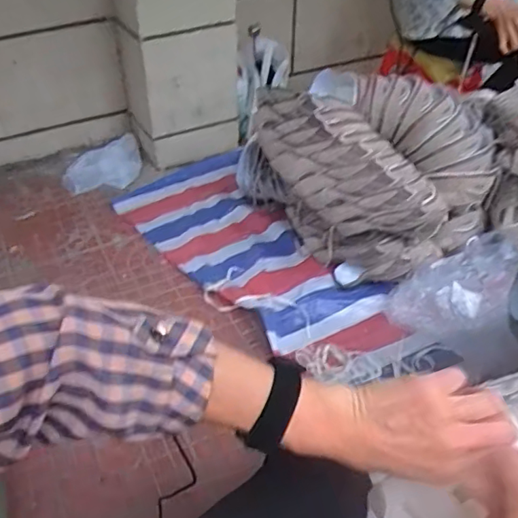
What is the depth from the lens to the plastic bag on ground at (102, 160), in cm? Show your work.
Edge pixels: (63, 184), (139, 150)
Real size across the view: about 27.2 cm
Size in the image = sqrt((139 - 63)^2 + (184 - 150)^2) = 83 px
Focal length: about 540 px
Distance from the camera = focal length * real size / size in the image = 540 * 27.2 / 83 = 177.0 cm
